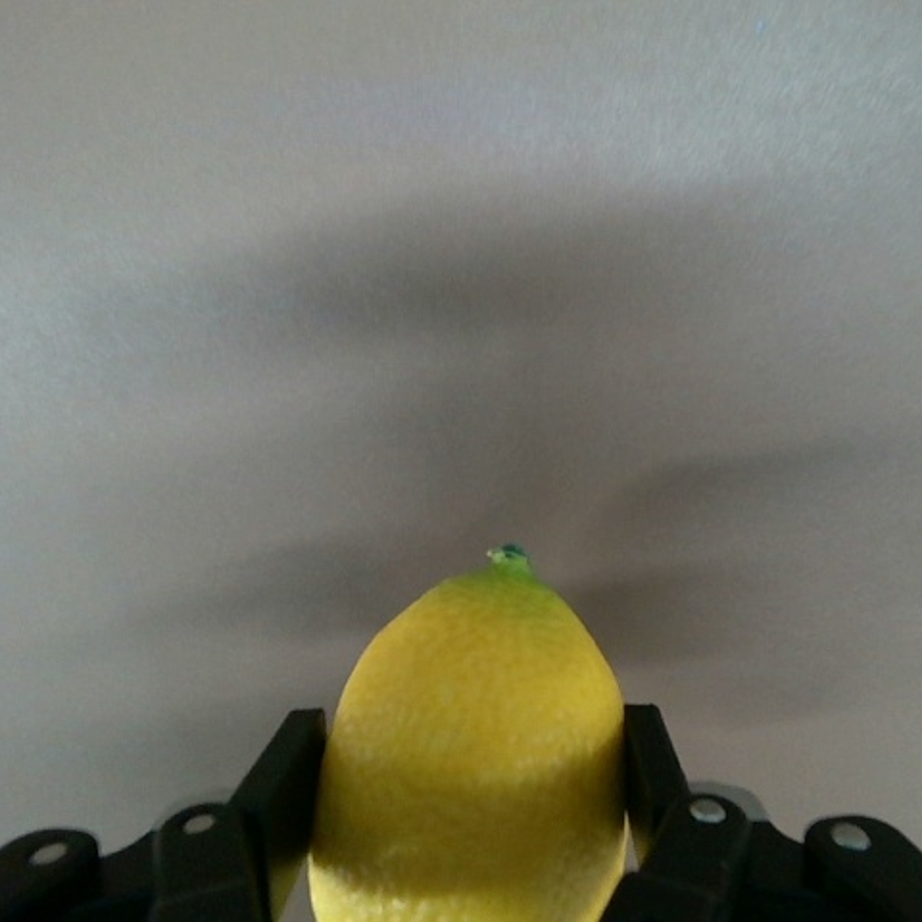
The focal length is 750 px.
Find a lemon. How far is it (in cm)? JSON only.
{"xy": [473, 801], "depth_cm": 12.2}
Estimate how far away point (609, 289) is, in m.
0.178
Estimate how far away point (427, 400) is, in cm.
19.3
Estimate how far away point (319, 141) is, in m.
0.175
